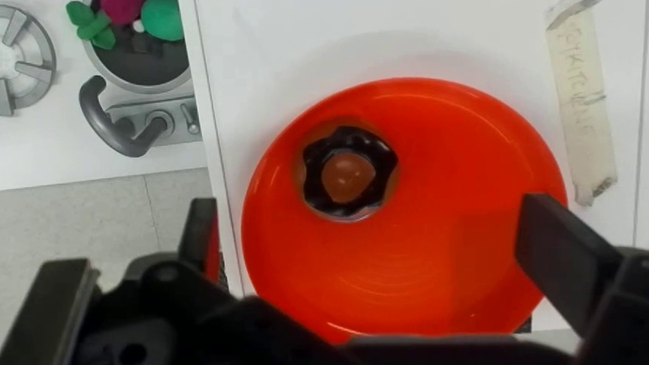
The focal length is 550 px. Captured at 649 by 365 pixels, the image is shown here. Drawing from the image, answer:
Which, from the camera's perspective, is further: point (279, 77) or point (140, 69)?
point (140, 69)

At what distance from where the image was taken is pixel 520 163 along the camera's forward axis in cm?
32.1

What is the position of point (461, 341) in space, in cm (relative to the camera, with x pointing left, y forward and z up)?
(-2.4, 10.2, -2.8)

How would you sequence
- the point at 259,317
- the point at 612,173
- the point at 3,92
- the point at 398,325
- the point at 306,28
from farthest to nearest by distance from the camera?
the point at 3,92 > the point at 398,325 > the point at 612,173 > the point at 306,28 > the point at 259,317

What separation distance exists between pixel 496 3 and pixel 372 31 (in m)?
0.067

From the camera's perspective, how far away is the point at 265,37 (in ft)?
1.013

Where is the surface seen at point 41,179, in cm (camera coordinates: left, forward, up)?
(38.7, 72.3, 0.4)

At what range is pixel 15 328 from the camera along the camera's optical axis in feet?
0.306

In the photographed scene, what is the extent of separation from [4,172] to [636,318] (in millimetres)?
789

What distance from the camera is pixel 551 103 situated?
32.2 centimetres

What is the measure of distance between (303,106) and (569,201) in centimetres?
16.6

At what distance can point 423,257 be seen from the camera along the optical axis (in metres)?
0.354

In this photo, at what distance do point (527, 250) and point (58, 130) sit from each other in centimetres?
68.1

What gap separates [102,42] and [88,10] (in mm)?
48

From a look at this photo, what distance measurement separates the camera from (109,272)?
50.58 inches

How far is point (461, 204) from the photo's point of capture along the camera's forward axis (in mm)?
337

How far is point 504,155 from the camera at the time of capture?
0.322 metres

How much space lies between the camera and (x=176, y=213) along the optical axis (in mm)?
1237

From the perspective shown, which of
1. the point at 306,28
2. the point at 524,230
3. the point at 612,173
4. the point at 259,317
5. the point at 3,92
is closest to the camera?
the point at 259,317

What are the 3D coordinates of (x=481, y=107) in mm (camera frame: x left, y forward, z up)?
(-84, 307, 41)

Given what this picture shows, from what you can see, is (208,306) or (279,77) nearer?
(208,306)

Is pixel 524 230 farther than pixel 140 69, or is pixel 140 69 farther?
pixel 140 69

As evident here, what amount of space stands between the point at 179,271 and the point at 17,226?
131.7cm
